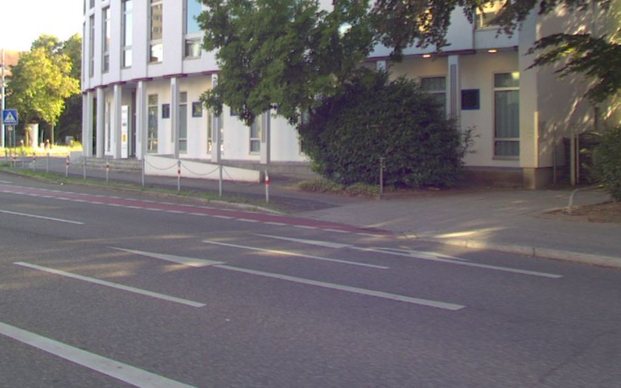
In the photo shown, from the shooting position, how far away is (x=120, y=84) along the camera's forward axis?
31753 mm

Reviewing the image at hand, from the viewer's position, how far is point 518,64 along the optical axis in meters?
22.6

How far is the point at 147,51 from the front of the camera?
29543mm

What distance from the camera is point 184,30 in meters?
28.0

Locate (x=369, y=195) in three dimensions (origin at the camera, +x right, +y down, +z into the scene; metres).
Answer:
(1.49, 0.01, 18.75)

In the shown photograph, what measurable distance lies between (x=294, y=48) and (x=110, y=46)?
68.9 feet

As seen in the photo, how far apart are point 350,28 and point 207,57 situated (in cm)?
870

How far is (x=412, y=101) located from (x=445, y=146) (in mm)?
1579

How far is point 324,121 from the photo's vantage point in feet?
66.7

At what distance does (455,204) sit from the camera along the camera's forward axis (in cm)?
1644

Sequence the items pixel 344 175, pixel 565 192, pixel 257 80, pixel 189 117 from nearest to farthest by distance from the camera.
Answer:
pixel 565 192 < pixel 344 175 < pixel 257 80 < pixel 189 117

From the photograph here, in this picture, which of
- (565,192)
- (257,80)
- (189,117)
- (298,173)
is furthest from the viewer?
(189,117)

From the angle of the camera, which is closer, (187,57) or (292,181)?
(292,181)

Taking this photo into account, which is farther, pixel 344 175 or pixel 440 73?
pixel 440 73

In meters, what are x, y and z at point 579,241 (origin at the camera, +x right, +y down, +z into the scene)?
(3.88, 0.64, 11.13)

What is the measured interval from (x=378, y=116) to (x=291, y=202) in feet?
11.8

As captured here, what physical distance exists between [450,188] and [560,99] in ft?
17.1

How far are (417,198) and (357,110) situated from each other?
2.98m

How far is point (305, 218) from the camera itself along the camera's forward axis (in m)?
14.2

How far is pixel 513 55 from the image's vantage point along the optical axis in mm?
22647

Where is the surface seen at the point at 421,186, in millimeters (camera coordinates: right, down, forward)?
(2925, -228, 19539)

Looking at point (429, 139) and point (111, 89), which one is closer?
point (429, 139)

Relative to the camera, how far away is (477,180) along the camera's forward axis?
68.4ft
